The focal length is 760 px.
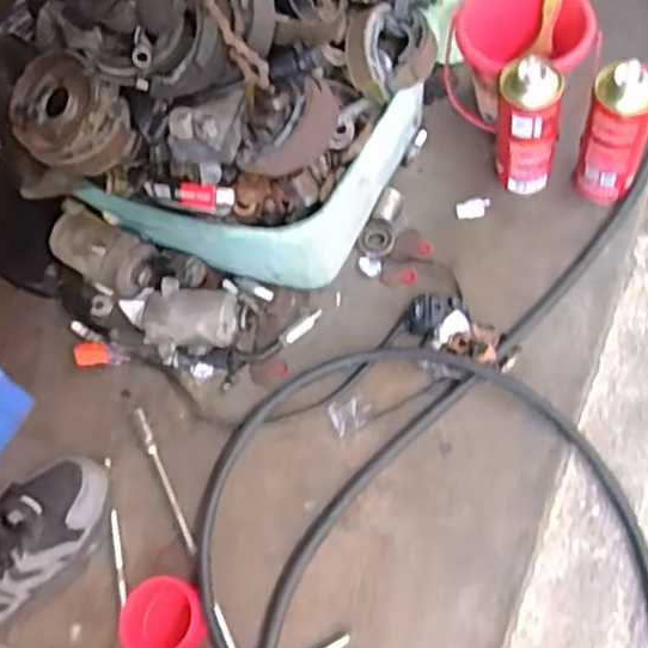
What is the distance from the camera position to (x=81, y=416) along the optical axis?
863mm

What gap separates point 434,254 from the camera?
87.5 centimetres

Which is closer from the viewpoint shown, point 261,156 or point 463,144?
point 261,156

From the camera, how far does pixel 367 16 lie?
31.02 inches

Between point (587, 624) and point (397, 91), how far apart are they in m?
0.547

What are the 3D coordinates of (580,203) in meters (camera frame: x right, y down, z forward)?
(0.304, -0.142, 0.876)

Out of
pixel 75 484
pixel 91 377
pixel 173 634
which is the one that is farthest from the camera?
pixel 91 377

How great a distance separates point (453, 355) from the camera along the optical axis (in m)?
0.795

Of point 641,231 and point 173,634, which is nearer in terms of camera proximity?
point 173,634

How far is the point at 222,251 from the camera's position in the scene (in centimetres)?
82.0

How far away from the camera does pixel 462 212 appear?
888 mm

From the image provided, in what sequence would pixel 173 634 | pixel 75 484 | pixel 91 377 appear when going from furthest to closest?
1. pixel 91 377
2. pixel 75 484
3. pixel 173 634

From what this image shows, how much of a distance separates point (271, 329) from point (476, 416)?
248 mm

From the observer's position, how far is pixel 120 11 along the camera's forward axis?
718 millimetres

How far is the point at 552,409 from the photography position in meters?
0.763

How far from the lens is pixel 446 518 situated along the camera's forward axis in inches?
29.62

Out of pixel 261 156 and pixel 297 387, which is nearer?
pixel 261 156

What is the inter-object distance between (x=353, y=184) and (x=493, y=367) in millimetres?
238

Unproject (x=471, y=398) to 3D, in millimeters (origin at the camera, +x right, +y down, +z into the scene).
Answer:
(154, 78, 785)

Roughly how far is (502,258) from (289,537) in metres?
0.378

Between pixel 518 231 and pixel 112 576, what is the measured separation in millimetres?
565

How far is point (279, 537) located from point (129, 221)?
0.377 meters

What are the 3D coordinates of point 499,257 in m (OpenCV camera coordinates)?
(0.199, -0.075, 0.850)
